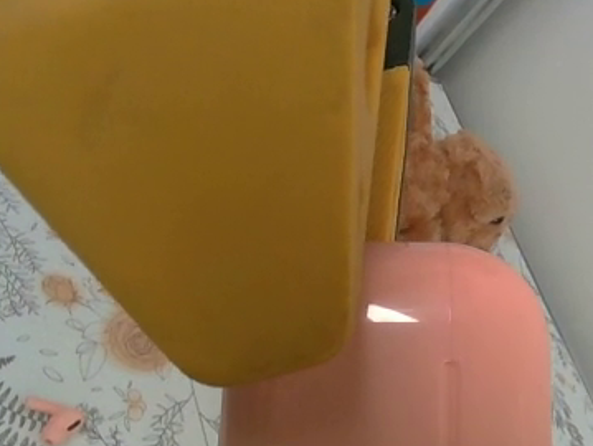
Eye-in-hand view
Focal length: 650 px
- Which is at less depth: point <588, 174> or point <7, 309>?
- Point <7, 309>
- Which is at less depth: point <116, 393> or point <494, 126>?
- Point <116, 393>
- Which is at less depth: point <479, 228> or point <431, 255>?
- Point <431, 255>
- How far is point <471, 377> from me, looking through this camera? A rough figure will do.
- 3 inches
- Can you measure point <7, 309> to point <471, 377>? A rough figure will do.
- 14 inches
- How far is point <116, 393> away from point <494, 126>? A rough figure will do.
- 25 inches
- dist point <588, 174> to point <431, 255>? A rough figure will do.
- 28 inches
